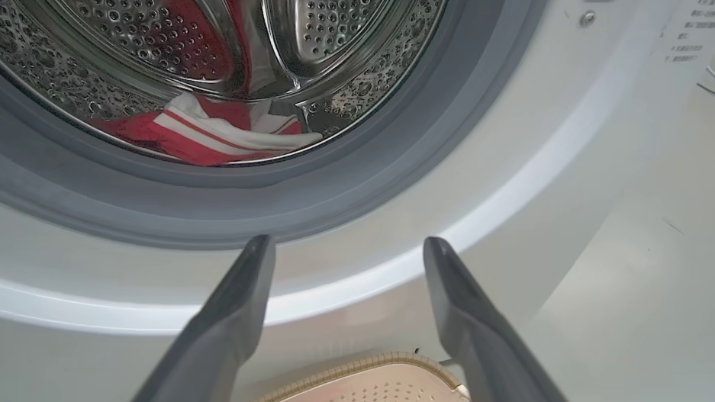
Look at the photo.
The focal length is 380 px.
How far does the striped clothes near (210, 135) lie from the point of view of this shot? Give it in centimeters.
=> approximately 26.9 centimeters
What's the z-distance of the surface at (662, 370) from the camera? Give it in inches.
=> approximately 19.4 inches
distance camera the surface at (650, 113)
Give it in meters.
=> approximately 0.226 meters
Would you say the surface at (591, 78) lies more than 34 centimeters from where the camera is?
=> no
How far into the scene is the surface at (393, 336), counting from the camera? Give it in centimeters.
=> approximately 36.6 centimeters
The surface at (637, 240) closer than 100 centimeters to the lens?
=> yes
